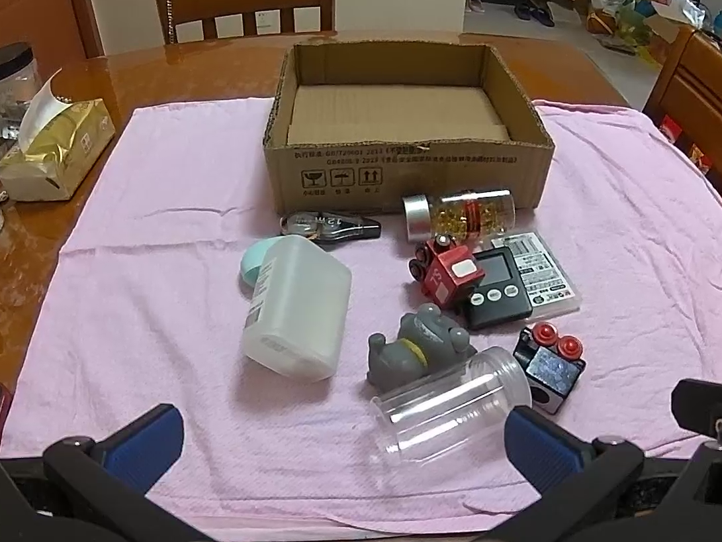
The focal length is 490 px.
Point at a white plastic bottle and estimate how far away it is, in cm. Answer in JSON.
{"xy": [297, 315], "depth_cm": 30.9}
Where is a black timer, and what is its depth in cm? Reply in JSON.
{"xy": [499, 299], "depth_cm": 35.9}
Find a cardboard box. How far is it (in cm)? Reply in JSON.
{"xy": [370, 123], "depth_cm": 51.8}
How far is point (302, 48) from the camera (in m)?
0.54
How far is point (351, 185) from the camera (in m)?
0.41
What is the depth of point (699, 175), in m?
0.48
